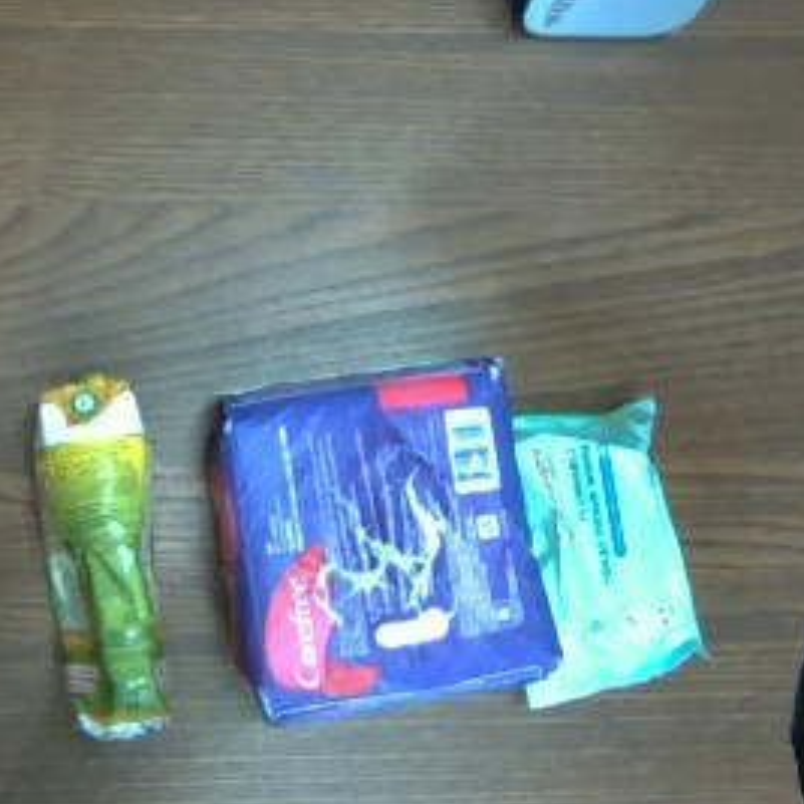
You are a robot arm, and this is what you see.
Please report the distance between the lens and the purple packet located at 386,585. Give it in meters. The camera is 0.376 meters from the purple packet located at 386,585.
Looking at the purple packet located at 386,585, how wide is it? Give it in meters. Best guess: 0.118 meters.
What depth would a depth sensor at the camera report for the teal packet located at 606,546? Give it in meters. About 0.415 meters.
